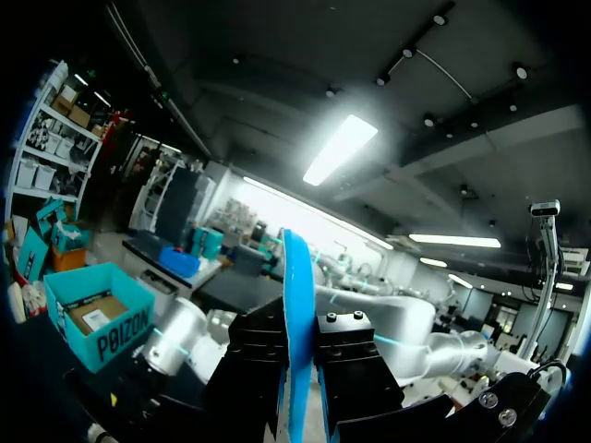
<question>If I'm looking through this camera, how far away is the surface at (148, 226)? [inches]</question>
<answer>152.3 in</answer>
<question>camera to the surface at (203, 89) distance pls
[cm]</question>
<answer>291.3 cm</answer>
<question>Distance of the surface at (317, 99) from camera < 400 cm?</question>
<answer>yes</answer>
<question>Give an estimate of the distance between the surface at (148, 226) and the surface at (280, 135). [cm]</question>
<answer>394.7 cm</answer>
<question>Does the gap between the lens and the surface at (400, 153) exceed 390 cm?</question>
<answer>no</answer>
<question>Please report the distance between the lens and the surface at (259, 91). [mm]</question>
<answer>2636 mm</answer>
